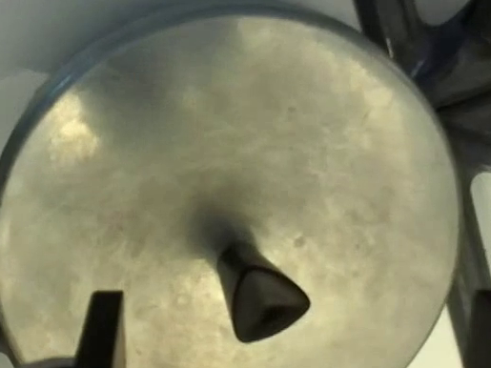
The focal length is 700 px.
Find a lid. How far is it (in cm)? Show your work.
Location: (223, 184)
Edges: (21, 122), (440, 307)
Apparent size = sqrt((440 - 21)**2 + (307 - 122)**2) = 458 px
Actual size ~ 15.0 cm
Distance from the camera = focal length * actual size / apparent size = 700 * 15.0 / 458 = 22.9 cm
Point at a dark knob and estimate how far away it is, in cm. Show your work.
Location: (269, 301)
Edges: (231, 315), (277, 269)
Apparent size = sqrt((277 - 231)**2 + (315 - 269)**2) = 65 px
Actual size ~ 1.7 cm
Distance from the camera = focal length * actual size / apparent size = 700 * 1.7 / 65 = 18.3 cm
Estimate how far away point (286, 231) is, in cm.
21.6
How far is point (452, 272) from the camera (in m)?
0.23
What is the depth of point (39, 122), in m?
0.20
